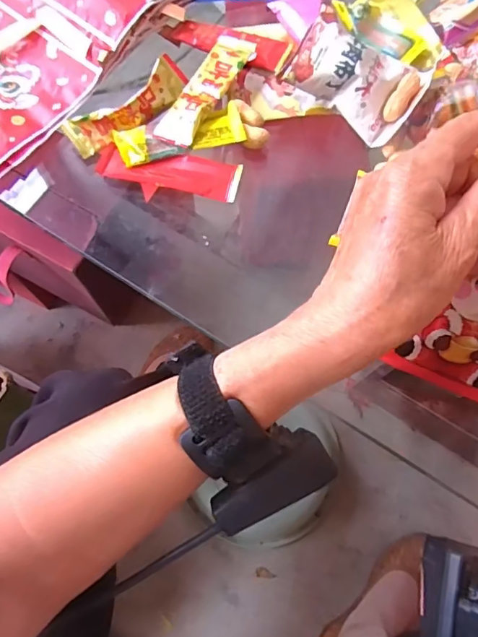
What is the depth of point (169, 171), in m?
0.367
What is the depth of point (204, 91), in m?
0.376
